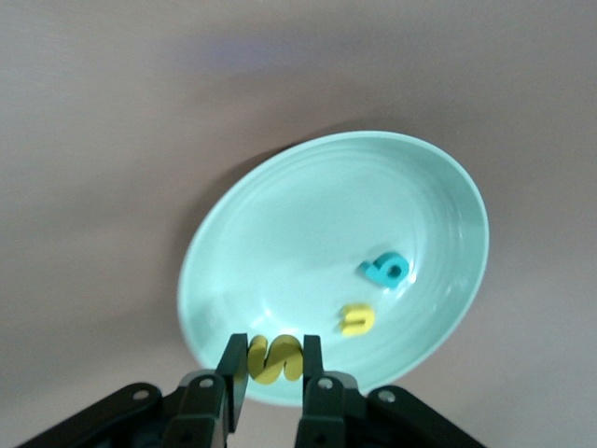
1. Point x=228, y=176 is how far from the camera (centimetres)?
20.0 centimetres or so.
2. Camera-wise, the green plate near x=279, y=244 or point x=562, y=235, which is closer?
The green plate near x=279, y=244 is closest.
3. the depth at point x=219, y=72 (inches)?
Roughly 6.9 inches.
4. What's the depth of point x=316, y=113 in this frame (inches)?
It's roughly 7.7 inches from the lens.
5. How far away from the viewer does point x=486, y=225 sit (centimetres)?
Point x=486, y=225 sits about 22.7 centimetres away.
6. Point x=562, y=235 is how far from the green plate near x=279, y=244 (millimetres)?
232 millimetres
